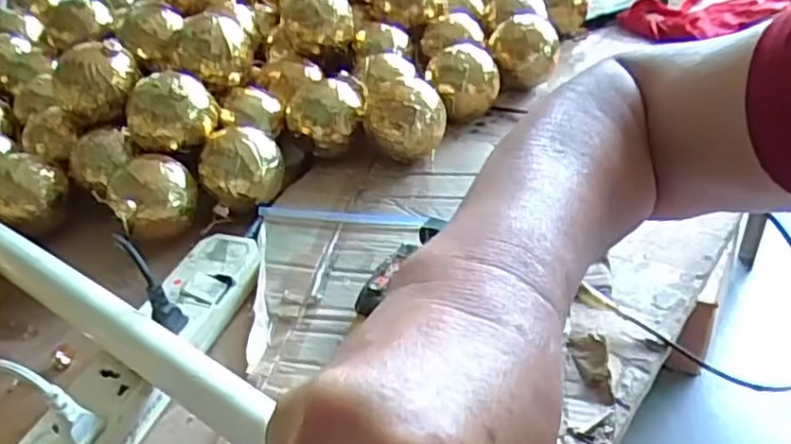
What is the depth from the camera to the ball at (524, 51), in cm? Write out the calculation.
Edge pixels: (523, 13), (523, 90)
Actual span parallel to the image plane ≈ 8.4 cm
Apparent span = 90 - 13 = 77 px
Focal length ≈ 700 px
Depth = focal length · actual span / apparent span = 700 · 8.4 / 77 = 76.4 cm
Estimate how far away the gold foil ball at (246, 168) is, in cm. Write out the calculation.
Edge pixels: (198, 168), (285, 168)
Actual span parallel to the image plane ≈ 7.8 cm
Apparent span = 285 - 198 = 87 px
Depth = focal length · actual span / apparent span = 700 · 7.8 / 87 = 62.8 cm
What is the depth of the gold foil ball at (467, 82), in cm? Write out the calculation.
Edge pixels: (445, 47), (483, 114)
Actual span parallel to the image plane ≈ 8.0 cm
Apparent span = √((483 - 445)² + (114 - 47)²) = 77 px
Depth = focal length · actual span / apparent span = 700 · 8.0 / 77 = 72.7 cm
